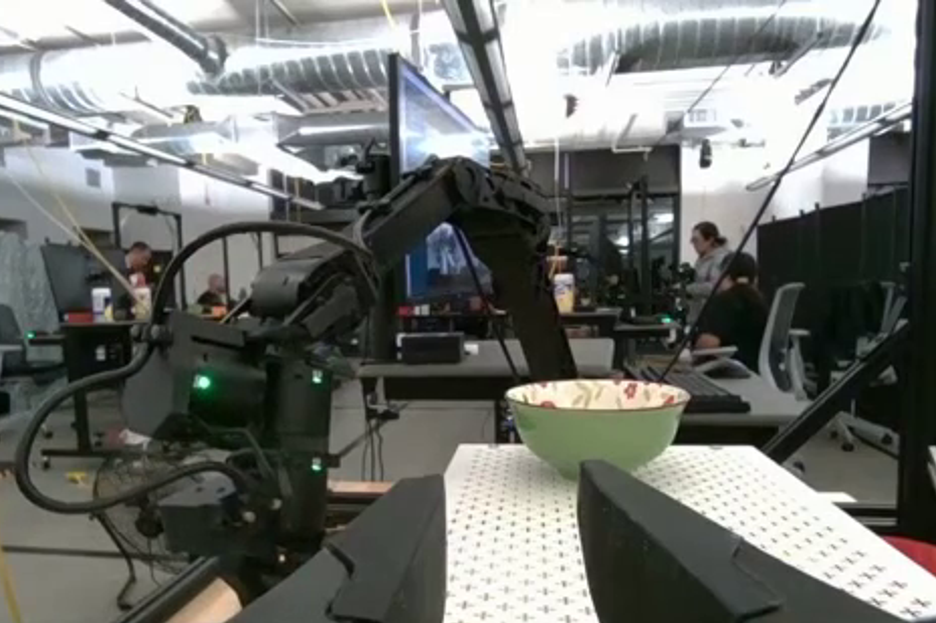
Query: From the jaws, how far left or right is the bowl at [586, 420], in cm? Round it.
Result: right: 7
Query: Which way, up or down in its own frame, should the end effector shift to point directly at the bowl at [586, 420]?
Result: down
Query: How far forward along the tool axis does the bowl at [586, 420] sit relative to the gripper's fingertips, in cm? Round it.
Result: 26
